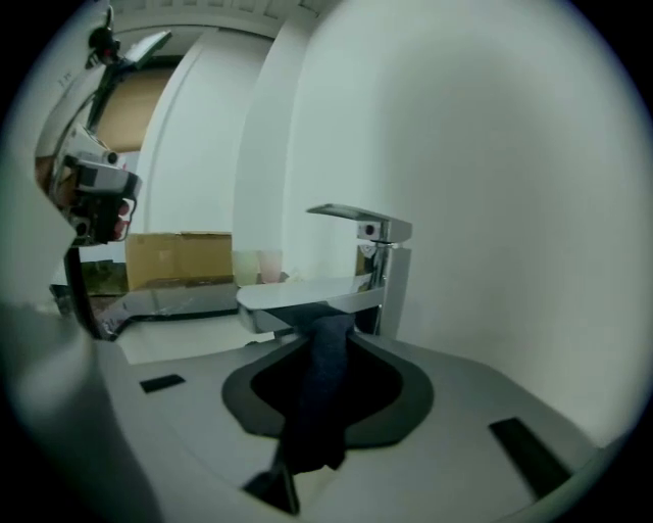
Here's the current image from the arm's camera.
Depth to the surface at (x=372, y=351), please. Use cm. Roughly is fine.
About 8 cm.
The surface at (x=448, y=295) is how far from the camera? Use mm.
About 153 mm.
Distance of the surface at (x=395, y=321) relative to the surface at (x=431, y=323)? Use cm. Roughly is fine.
About 6 cm.
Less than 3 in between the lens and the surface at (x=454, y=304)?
No.
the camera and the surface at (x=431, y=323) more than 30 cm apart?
No.
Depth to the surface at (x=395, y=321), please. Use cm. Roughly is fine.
About 16 cm.
